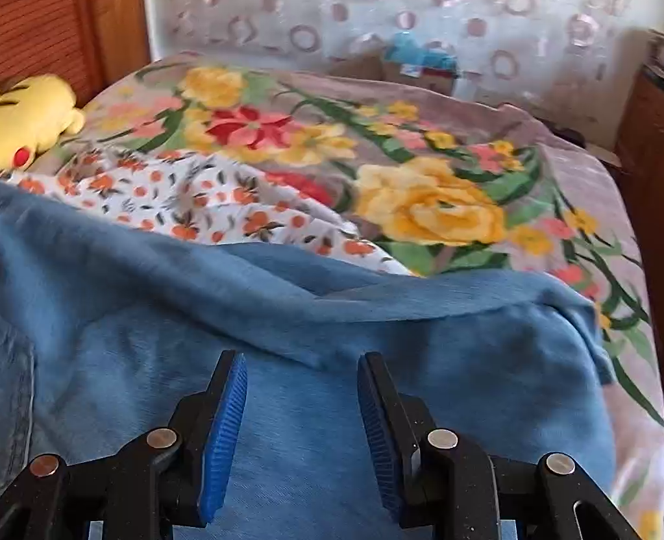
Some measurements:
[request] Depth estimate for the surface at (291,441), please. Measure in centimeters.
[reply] roughly 15.6 centimeters
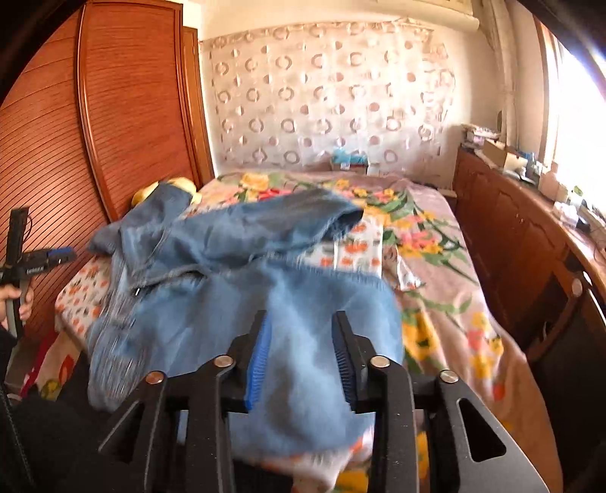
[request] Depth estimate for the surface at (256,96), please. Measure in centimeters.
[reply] roughly 178.1 centimeters
